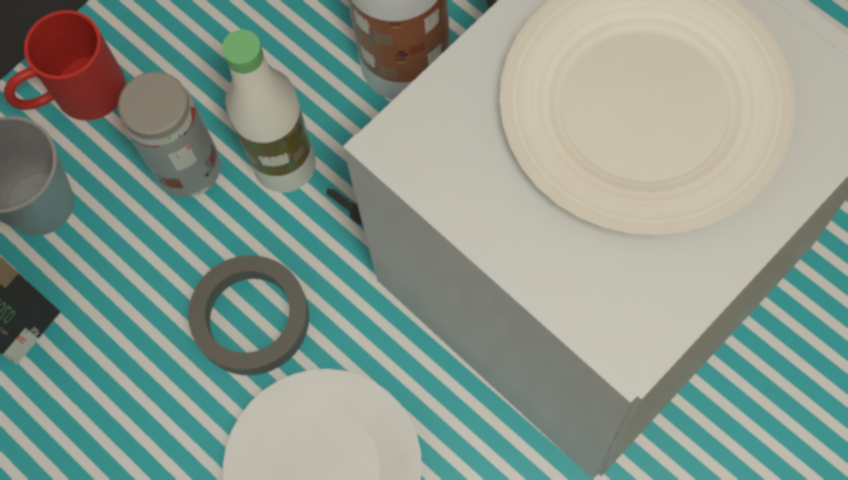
A straight line from the key @ (x=346, y=205) to the cup @ (x=29, y=176) would be 30.5cm long.
The range from the camera to the cup @ (x=29, y=176) is 122.1cm.
distance from pixel (x=244, y=289) to the bottle @ (x=266, y=116) is roughly 18.8cm
The key @ (x=346, y=205) appears at a camera distance of 119.9cm.
The mug @ (x=65, y=55) sits 124.5cm from the camera.
